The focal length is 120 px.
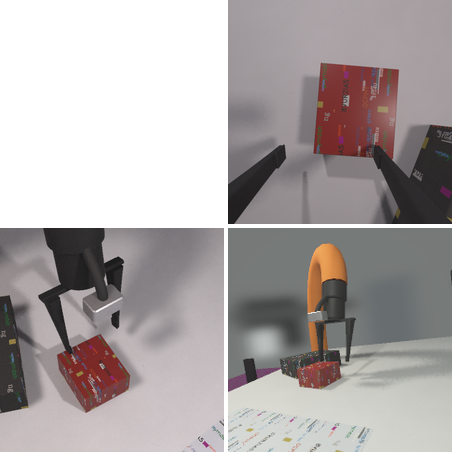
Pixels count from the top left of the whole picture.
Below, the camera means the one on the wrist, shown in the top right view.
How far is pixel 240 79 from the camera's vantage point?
0.16 metres

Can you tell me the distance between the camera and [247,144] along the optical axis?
158 millimetres

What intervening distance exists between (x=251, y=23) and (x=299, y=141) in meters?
0.17

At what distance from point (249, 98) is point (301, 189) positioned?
5.45 inches

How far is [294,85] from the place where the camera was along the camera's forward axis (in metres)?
0.16

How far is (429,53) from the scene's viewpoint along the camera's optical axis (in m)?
0.17

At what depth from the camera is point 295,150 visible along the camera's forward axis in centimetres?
16.0

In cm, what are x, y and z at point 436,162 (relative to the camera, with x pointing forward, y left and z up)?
(13.3, -10.6, -5.6)

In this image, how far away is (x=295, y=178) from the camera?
15.9cm

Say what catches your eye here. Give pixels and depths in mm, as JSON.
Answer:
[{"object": "box", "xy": [355, 110], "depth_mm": 115}]

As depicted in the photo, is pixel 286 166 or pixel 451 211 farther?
pixel 286 166

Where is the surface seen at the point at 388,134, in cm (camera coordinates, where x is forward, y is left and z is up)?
(11.5, -4.6, -2.1)

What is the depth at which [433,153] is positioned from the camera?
14.1cm

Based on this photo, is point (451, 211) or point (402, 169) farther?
point (402, 169)

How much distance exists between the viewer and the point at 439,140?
0.459ft

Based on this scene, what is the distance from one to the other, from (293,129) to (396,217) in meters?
0.17

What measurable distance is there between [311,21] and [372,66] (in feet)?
0.34
